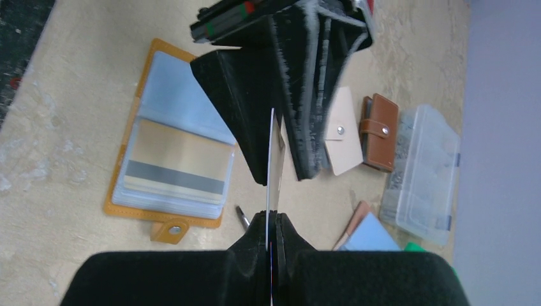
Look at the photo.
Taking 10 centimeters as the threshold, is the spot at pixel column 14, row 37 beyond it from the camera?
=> Yep
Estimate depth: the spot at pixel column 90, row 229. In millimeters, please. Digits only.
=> 218
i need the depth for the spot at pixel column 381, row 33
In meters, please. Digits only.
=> 0.456
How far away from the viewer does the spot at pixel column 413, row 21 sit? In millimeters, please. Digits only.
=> 521
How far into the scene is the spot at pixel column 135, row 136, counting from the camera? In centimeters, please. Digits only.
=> 22.5
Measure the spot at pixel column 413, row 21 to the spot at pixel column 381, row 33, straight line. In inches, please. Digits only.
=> 4.8
